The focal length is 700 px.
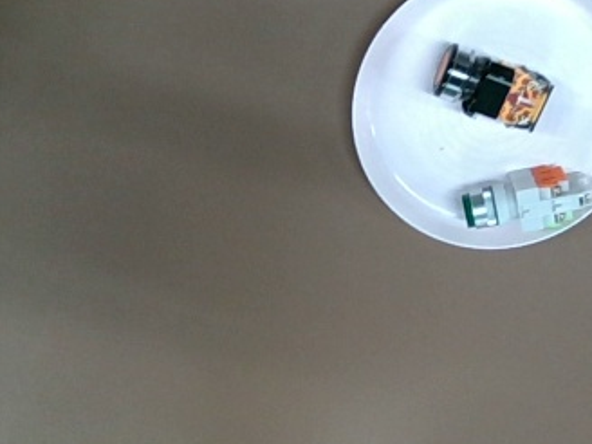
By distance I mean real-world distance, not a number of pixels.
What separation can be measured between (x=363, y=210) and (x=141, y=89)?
0.173m

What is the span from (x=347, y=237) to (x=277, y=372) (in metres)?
0.131

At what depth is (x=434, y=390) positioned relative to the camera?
0.540 metres

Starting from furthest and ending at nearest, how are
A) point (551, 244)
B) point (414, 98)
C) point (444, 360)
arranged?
point (444, 360)
point (551, 244)
point (414, 98)

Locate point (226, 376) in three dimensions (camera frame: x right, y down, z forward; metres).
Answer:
(-0.054, 0.123, 0.563)

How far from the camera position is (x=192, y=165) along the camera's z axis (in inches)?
19.61

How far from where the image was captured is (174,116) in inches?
19.13

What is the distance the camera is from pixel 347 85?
1.508 ft

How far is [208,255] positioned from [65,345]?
15.0 cm

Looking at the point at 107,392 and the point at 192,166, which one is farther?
the point at 107,392

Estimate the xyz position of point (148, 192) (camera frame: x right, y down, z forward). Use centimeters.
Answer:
(-10.4, -2.1, 51.2)

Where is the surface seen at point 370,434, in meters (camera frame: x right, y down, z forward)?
(0.062, 0.172, 0.565)

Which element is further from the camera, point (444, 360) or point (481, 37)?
point (444, 360)

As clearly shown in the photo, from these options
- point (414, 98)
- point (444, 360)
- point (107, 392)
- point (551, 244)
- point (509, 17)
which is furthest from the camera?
point (107, 392)

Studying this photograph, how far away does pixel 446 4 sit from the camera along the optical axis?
422 millimetres

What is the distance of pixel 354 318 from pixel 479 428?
0.457 feet

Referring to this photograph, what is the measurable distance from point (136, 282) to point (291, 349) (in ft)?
0.423

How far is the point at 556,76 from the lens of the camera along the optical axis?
1.411ft

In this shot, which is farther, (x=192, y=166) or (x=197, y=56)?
(x=192, y=166)

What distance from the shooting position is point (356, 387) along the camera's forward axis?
550mm

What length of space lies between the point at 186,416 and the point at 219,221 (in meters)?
0.181

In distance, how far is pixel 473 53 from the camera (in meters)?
0.429

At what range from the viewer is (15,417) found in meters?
0.613
